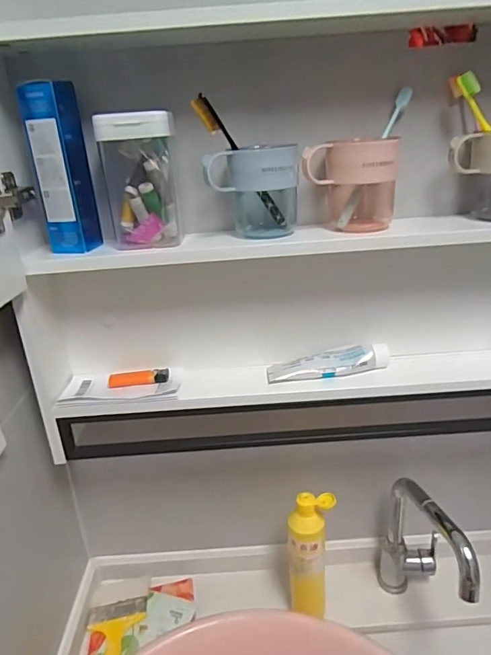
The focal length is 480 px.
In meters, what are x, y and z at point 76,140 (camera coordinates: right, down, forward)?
(-0.192, -0.212, 0.546)

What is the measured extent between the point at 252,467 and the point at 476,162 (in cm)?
61.0

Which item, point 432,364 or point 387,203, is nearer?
point 387,203

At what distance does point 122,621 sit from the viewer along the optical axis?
0.767 metres

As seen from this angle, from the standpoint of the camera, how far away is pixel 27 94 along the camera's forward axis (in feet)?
1.686

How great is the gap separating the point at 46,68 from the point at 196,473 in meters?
0.651

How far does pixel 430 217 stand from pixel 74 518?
2.325 feet

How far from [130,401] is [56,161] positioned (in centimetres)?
30.1

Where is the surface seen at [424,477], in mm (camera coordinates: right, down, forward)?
(337, 284, 908)

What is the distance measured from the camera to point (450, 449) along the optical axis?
92.6 centimetres

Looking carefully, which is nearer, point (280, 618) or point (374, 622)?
point (280, 618)

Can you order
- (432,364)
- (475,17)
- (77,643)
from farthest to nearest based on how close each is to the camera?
(77,643)
(432,364)
(475,17)

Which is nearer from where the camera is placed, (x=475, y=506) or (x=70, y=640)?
(x=70, y=640)

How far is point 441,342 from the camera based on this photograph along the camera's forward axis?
769 mm

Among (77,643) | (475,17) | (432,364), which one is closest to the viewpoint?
(475,17)

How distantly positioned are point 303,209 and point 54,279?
13.56 inches

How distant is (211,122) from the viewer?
51.7 centimetres

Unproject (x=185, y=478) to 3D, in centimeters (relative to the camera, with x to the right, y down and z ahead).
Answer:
(-10.5, 26.6, 84.8)

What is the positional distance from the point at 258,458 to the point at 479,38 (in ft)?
2.334

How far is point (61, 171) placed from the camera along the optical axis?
21.12 inches

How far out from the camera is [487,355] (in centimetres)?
65.8

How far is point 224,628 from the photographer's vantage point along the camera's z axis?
55.4 centimetres

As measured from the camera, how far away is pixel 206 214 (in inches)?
25.82
